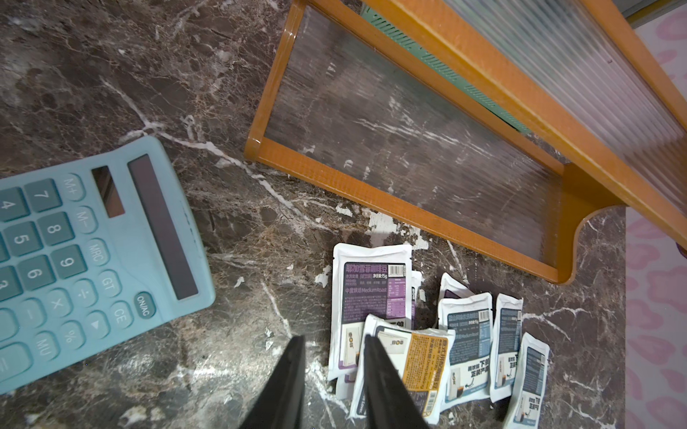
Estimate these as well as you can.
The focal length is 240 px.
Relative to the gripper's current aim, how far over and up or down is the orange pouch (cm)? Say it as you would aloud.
Right: nine centimetres, then down: sixteen centimetres.
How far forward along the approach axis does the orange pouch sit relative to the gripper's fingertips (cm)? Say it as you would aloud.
Nine centimetres.
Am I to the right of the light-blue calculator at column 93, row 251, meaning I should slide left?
Yes.
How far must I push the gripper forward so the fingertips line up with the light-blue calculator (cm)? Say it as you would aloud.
Seven centimetres.
